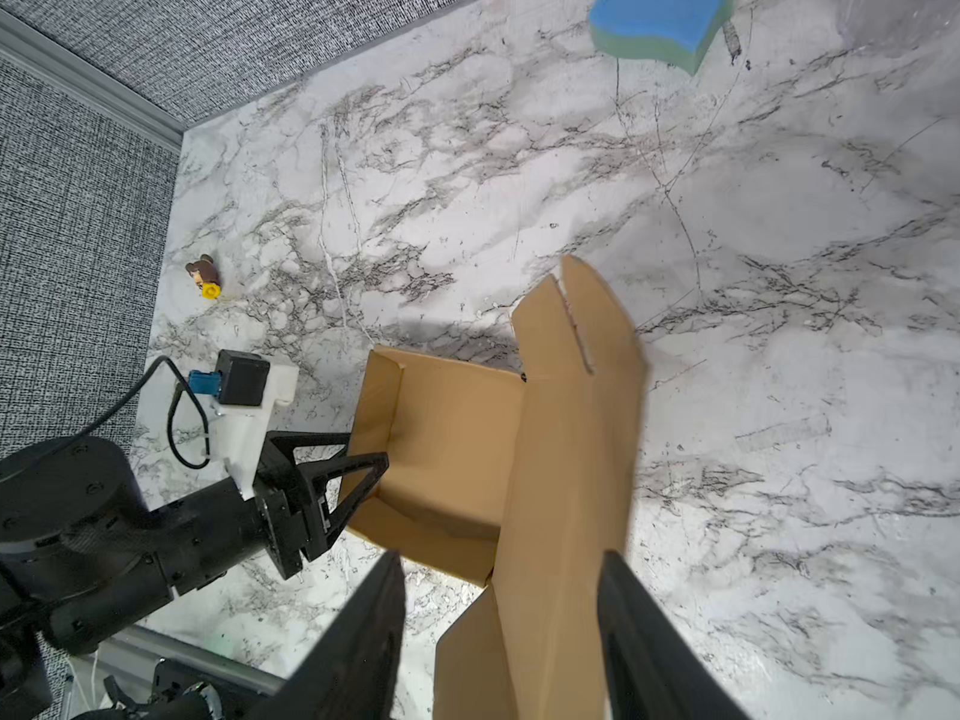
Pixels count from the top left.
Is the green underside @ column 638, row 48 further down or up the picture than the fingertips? up
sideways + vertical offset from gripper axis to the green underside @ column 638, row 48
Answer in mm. right by 127 / up by 148
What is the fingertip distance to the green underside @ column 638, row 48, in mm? 422
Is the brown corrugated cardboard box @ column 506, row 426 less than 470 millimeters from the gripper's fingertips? yes
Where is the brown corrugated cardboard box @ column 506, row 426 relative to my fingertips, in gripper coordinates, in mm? right by 6 / down by 138 / forward by 234
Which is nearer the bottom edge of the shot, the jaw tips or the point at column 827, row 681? the point at column 827, row 681
